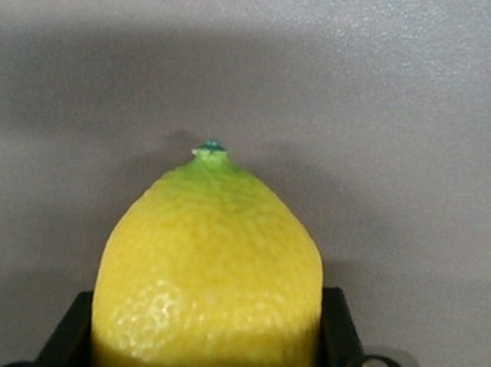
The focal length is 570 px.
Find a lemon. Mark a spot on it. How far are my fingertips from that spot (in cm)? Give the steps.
Where the fingertips would meet: pixel (210, 313), depth ≈ 16.4 cm
Lemon: pixel (207, 317), depth ≈ 11.9 cm
Ahead = object depth - fingertip depth = 11.9 - 16.4 = -4.5 cm
Right of the fingertips ≈ 0.2 cm
Down from the fingertips ≈ -1.5 cm
Total distance = √(ahead² + right² + down²) = √((-4.5)² + 0.2² + (-1.5)²) = 4.7 cm
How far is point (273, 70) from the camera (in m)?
0.166
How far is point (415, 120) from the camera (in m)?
0.167
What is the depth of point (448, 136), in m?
0.168
